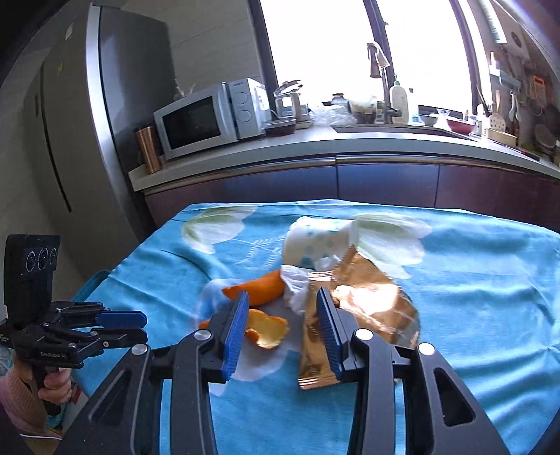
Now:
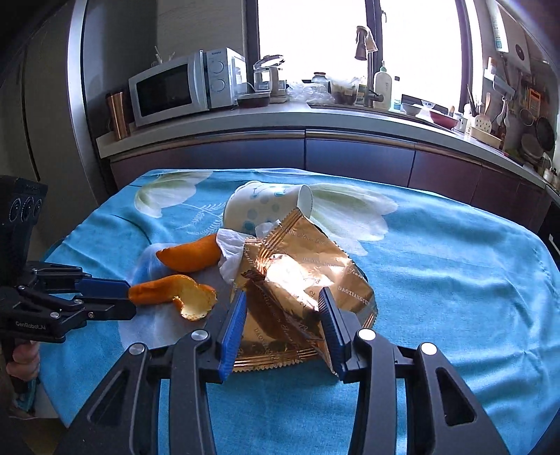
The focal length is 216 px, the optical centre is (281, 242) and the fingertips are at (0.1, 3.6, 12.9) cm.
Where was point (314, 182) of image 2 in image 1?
[355, 213]
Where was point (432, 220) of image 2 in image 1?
[462, 238]
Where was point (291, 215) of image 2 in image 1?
[349, 252]
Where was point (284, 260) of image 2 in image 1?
[347, 291]
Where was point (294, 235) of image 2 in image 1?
[353, 269]
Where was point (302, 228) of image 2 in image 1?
[358, 262]
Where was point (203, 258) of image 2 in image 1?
[270, 293]
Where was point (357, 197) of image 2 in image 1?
[396, 224]
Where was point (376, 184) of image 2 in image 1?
[410, 209]
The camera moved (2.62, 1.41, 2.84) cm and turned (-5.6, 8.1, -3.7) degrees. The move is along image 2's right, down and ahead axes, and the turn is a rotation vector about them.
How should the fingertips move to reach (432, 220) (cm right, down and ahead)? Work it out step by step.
In image 1: (462, 238)
Lens distortion: too large to triangulate
Depth by eye: about 23.3 cm
Right of the camera: about 19.9 cm
Down from the camera: about -2.9 cm
From the fingertips = (right, down, depth) - fingertips = (19.9, -2.9, 23.3) - (0.1, 3.6, 12.9) = (19.8, -6.5, 10.4) cm
Is that point where the fingertips would close? no
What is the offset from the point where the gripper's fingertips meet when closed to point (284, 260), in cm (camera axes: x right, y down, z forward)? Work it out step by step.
In image 1: (347, 291)
Lens distortion: too large to triangulate
Depth by eye: about 14.1 cm
Right of the camera = (x - centre x) * depth / focal length = (284 - 281) * 14.1 / 216 = 0.2 cm
Down from the camera = (y - centre y) * depth / focal length = (260 - 242) * 14.1 / 216 = 1.2 cm
From the fingertips = (right, down, depth) - fingertips = (0.2, 1.2, 14.1) - (0.1, 3.6, 12.9) = (0.1, -2.4, 1.2) cm
Is that point where the fingertips would close? no
